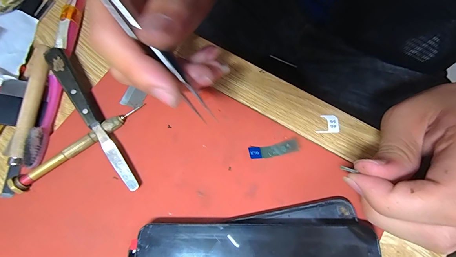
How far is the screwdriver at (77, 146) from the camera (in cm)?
19.4
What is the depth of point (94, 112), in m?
0.19
